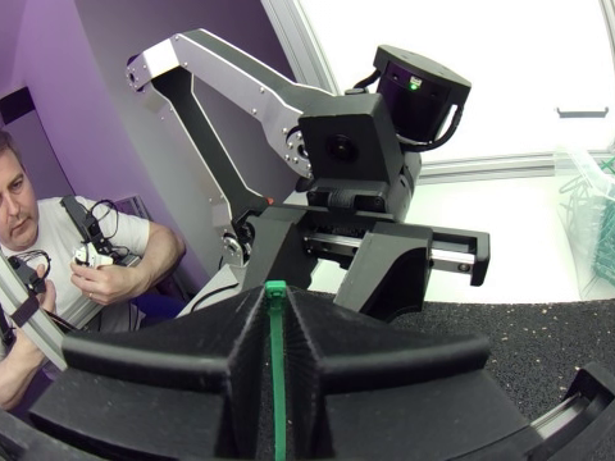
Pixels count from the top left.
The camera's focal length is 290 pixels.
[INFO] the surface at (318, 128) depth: 14.5cm.
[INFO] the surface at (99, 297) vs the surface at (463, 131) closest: The surface at (99, 297).
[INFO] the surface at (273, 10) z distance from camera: 50.9cm.
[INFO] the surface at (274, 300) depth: 10.7cm.
